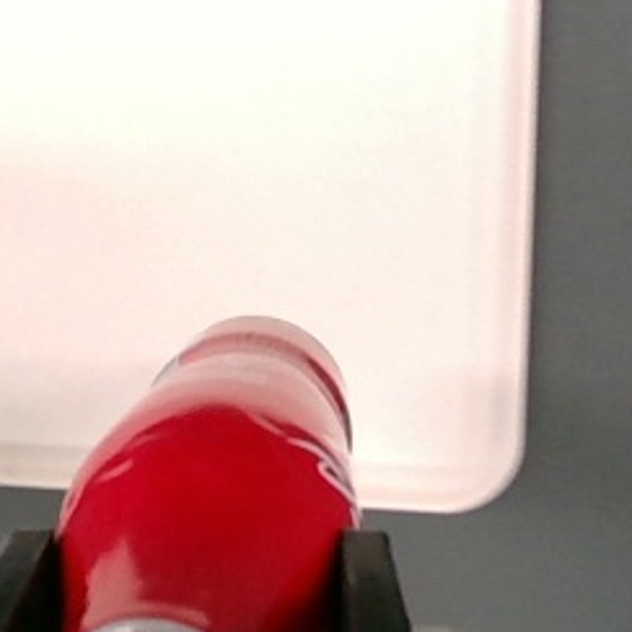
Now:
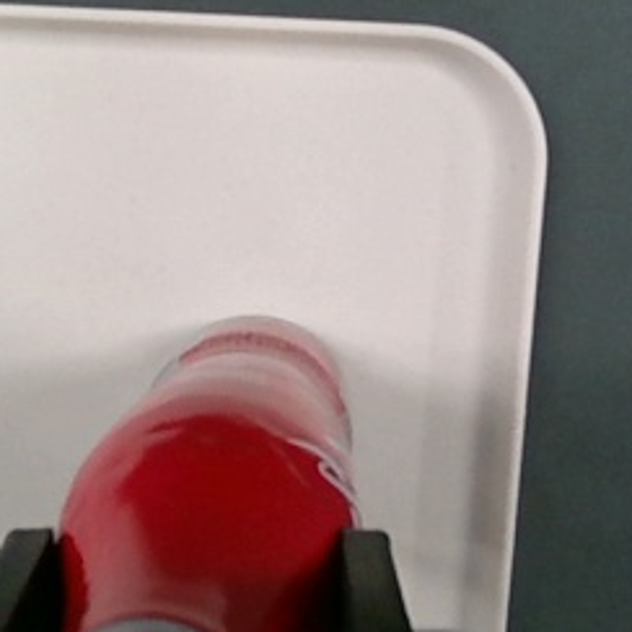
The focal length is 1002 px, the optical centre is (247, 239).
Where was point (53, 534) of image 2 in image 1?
on the gripper
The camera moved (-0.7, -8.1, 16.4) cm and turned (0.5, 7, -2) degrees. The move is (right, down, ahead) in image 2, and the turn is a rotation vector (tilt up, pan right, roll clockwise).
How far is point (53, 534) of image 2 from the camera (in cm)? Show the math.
In image 1: it moves with the camera, so can't triangulate
Depth ≈ 15.4 cm
